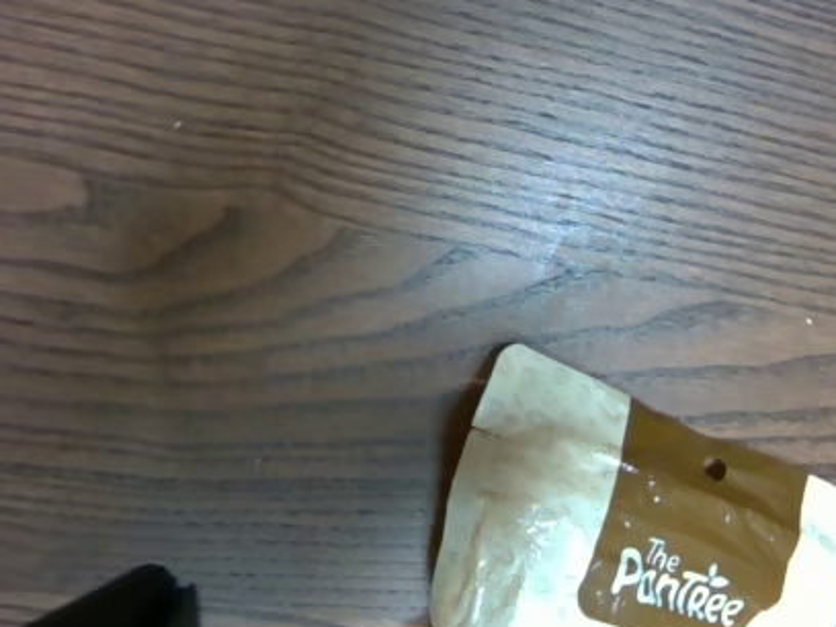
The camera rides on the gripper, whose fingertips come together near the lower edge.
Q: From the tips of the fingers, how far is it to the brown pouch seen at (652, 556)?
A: Estimated at 4.3 in.
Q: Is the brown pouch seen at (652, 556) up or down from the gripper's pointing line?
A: Move down.
